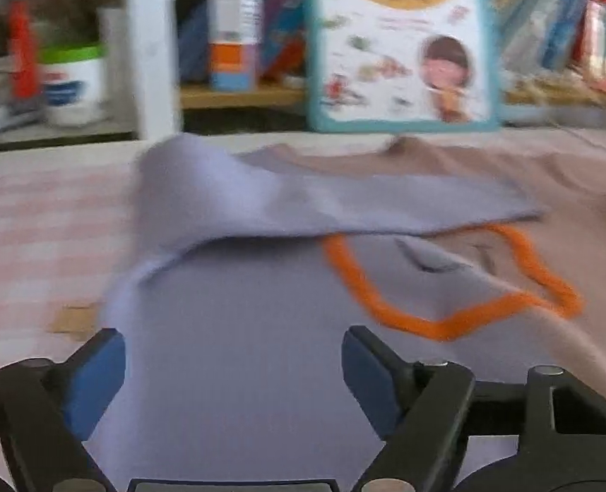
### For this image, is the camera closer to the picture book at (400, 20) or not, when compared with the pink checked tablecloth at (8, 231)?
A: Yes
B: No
B

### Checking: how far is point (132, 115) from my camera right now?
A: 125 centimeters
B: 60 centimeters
B

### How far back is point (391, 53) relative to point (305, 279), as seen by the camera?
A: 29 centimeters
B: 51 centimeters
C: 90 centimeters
A

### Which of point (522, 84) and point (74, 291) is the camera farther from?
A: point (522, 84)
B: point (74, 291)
A

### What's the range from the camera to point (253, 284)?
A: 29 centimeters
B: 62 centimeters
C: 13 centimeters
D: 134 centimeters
A

